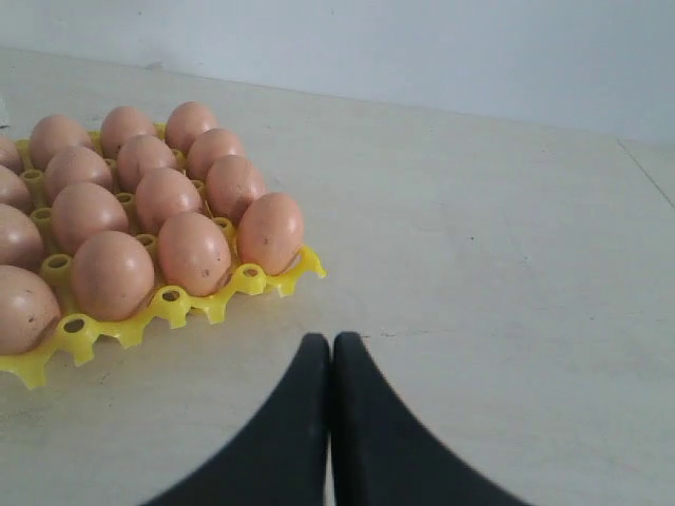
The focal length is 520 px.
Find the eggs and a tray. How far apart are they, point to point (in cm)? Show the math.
Eggs: at (195, 250), depth ≈ 29.1 cm
Tray: at (254, 281), depth ≈ 30.4 cm
Difference in the image plane ≈ 3.6 cm
Depth difference = 30.4 − 29.1 = 1.3 cm
Distance = √(difference in the image plane² + depth difference²) = √(3.6² + 1.3²) = 3.8 cm
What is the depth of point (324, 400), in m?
0.091
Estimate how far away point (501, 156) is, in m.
0.595
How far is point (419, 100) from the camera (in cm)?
67.0
